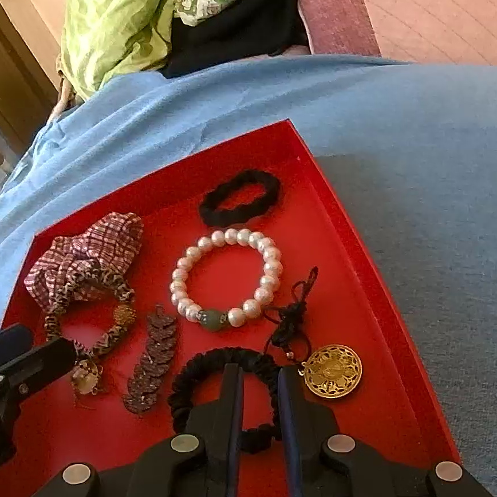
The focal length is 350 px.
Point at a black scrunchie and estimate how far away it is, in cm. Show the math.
Pixel: (216, 217)
Edges: (203, 222), (277, 177)
Size in the image = √((277 - 203)² + (222 - 177)²) = 87 px
True size ≈ 6.0 cm
Depth = focal length · true size / size in the image = 350 · 6.0 / 87 = 24.1 cm
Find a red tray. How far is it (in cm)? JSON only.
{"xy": [394, 411], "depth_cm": 12.7}
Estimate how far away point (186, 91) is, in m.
0.390
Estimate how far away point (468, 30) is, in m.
0.283
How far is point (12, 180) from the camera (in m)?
0.538
